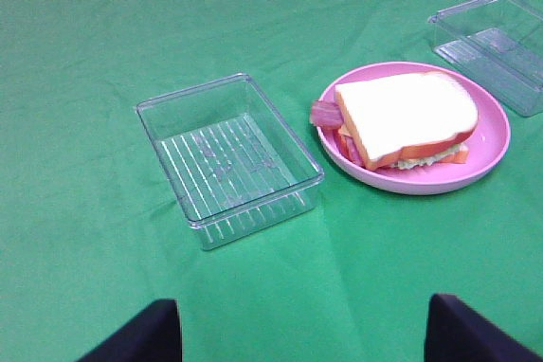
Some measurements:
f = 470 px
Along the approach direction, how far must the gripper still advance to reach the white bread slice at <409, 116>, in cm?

Approximately 38.7 cm

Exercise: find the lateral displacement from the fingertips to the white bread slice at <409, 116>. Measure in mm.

Right: 119 mm

